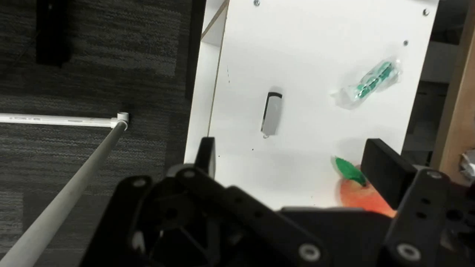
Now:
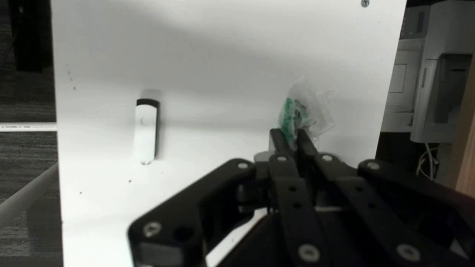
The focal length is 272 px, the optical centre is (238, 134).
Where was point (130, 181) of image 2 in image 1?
[252, 149]
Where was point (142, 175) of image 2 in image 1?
[262, 145]
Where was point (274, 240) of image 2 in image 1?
on the gripper
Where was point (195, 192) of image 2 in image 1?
on the gripper
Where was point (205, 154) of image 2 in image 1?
[303, 133]
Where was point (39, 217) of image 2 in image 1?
[37, 211]
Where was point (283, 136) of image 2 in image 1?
on the gripper
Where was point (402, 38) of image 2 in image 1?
hidden
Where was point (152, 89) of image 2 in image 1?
[278, 86]
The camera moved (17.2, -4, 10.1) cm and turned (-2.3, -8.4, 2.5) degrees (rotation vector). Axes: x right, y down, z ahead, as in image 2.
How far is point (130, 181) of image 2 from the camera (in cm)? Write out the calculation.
Match in image 1: (252, 149)
Lens distortion: small
Corrected for the turn = (252, 149) rotated by (2.3, 8.4, -2.5) degrees = (293, 137)
Disparity in x = 293 - 130 = 163 px
Pixels from centre = 293 - 238 = 55 px
Depth = (focal length * move right - pixels from centre * move ahead) / disparity = (272 * 17.2 - 55 * 10.1) / 163 = (4678.4 - 555.5) / 163 = 4122.9 / 163 = 25.3 cm
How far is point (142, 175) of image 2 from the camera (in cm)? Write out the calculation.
Match in image 1: (262, 145)
Lens distortion: small
Corrected for the turn = (262, 145) rotated by (2.3, 8.4, -2.5) degrees = (303, 132)
Disparity in x = 303 - 142 = 161 px
Pixels from centre = 303 - 238 = 65 px
Depth = (focal length * move right - pixels from centre * move ahead) / disparity = (272 * 17.2 - 65 * 10.1) / 161 = (4678.4 - 656.5) / 161 = 4021.9 / 161 = 25.0 cm
